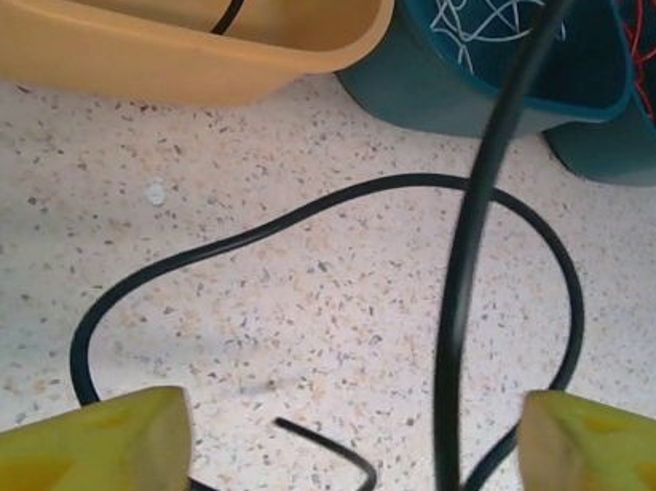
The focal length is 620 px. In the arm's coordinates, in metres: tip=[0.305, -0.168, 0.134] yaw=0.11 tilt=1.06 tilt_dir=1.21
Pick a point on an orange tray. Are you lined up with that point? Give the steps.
Orange tray: at (154, 53)
Going straight down, the gripper lands at: (92, 441)
Offset right in the image ≈ -0.019 m (measured parallel to the ground, though from here the point appears right of the landing spot)
Offset up in the image ≈ 0.097 m
Image right, in the arm's axes = (cos(yaw), sin(yaw)) = (cos(0.11), sin(0.11)) = (0.994, 0.110)
Image up, in the arm's axes = (-sin(yaw), cos(yaw)) = (-0.110, 0.994)
Move = offset right × image right + offset up × image up = -0.019 × (0.994, 0.110) + 0.097 × (-0.110, 0.994) = (-0.030, 0.094) m
Target = tip + move = (0.305, -0.168) + (-0.030, 0.094) = (0.275, -0.074) m
Distance to move = √((-0.030)² + 0.094²) = 0.099 m
Lined up (within 0.02 m)? 0.099 ≥ 0.02, so no
